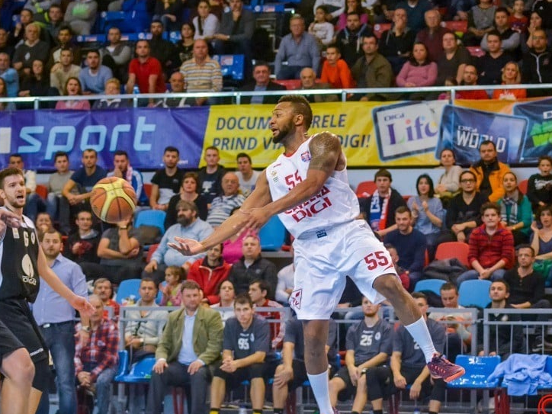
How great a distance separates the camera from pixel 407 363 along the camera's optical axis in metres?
11.5

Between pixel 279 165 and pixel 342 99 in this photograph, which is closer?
pixel 279 165

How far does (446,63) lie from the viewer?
52.1ft

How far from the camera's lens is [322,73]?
1647 cm

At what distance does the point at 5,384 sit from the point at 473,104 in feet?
32.1

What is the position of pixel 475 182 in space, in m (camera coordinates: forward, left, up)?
(14.07, -2.64, 0.32)

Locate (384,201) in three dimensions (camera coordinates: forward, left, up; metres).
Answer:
(14.15, -1.45, 0.07)

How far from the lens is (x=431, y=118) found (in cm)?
1513

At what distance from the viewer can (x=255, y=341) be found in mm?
11845

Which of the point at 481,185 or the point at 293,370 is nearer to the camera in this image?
the point at 293,370

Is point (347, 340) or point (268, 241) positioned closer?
point (347, 340)

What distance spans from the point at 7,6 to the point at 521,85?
11.2 m

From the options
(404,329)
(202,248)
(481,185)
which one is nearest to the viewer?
(202,248)

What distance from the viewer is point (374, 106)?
15.5 meters

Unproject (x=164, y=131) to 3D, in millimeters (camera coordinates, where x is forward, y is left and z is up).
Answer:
(16341, 1709, 1156)

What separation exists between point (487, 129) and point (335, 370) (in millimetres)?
4752

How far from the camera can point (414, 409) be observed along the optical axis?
11743 millimetres

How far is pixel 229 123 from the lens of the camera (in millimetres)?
16101

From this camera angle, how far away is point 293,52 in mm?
17242

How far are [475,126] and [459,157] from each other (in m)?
0.48

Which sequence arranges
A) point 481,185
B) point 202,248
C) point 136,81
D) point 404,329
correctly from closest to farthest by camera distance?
point 202,248, point 404,329, point 481,185, point 136,81

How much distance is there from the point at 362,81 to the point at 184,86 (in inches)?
114

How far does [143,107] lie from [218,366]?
19.3 ft
